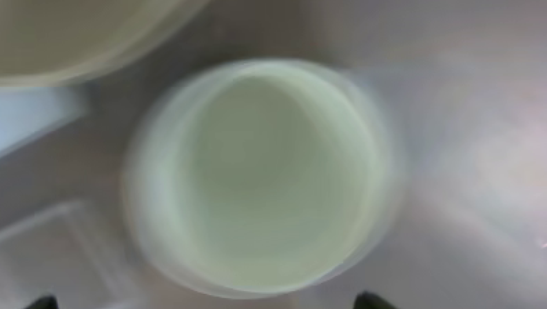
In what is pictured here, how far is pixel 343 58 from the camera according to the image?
24.8cm

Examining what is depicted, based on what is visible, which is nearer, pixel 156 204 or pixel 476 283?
pixel 156 204

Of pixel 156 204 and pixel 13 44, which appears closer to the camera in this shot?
pixel 13 44

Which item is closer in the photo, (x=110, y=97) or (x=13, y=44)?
(x=13, y=44)

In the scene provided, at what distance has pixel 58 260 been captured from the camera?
0.836ft

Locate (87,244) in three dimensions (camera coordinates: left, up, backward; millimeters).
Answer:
(111, -54, -255)

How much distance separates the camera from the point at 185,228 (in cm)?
25.8

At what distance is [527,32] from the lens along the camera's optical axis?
0.260 metres

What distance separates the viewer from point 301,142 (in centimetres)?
25.2

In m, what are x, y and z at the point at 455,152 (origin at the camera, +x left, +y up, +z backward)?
(-0.103, 0.001, -0.274)

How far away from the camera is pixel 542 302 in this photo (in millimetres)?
314

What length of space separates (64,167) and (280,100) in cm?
12.7

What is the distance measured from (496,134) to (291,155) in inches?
4.70

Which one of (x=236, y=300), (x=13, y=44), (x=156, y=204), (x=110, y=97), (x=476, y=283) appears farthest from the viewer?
(x=476, y=283)

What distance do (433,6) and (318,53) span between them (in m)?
0.064

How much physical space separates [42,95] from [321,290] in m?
0.203

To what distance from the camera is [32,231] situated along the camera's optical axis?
24.7 cm

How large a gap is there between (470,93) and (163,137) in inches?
6.78

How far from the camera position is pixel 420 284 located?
296mm

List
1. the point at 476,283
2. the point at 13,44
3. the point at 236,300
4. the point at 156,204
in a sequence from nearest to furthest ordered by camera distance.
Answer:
the point at 13,44
the point at 156,204
the point at 236,300
the point at 476,283

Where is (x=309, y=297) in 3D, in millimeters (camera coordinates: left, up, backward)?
(-22, -90, -287)

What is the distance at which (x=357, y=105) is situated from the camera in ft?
0.839

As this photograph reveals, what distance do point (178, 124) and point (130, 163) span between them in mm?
36
